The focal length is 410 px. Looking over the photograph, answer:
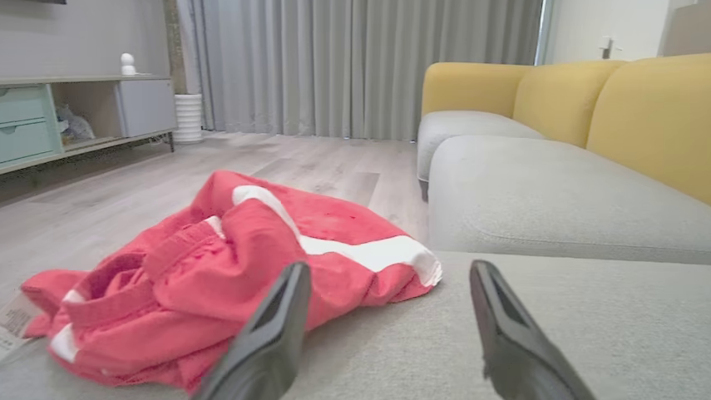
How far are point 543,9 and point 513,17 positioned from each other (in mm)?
234

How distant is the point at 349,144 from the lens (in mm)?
3433

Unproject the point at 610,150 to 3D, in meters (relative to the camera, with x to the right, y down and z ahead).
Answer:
(0.887, -0.177, 1.362)

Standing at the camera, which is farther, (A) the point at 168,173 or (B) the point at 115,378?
(A) the point at 168,173

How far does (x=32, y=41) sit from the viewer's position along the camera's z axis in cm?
223.5

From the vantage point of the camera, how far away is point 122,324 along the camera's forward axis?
0.255 meters

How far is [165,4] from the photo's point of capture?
301.7 centimetres

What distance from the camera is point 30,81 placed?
1801 millimetres

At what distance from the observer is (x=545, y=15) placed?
3.204m

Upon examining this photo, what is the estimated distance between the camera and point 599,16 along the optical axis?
2.235 meters

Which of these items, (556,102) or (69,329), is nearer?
(69,329)

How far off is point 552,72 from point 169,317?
225.5 cm

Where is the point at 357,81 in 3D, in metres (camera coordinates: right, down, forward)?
(0.029, -1.015, 3.645)

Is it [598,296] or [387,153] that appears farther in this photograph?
[387,153]

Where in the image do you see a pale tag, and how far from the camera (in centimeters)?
(4,328), 31.6 centimeters

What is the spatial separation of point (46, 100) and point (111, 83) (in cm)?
48.4

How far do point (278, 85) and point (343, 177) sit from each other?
172.9 cm

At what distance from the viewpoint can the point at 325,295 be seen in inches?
10.96
